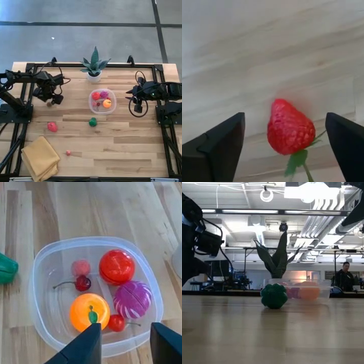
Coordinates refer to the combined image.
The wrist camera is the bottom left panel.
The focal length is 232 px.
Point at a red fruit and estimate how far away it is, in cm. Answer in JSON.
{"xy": [117, 266], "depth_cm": 31.8}
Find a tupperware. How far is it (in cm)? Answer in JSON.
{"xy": [46, 271], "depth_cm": 35.8}
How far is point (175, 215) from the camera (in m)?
0.484
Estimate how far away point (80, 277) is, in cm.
34.8
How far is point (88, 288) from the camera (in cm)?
35.6
